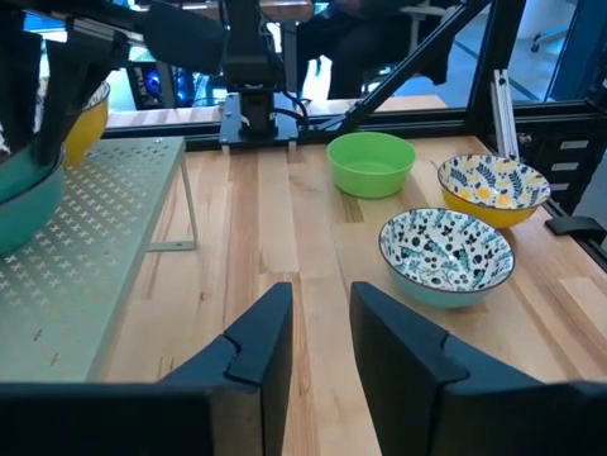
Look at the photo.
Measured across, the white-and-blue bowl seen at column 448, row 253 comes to 4.6 in.
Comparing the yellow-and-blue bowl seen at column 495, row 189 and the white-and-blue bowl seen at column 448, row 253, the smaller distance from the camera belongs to the white-and-blue bowl.
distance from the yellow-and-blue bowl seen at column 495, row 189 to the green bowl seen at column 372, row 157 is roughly 6.7 in
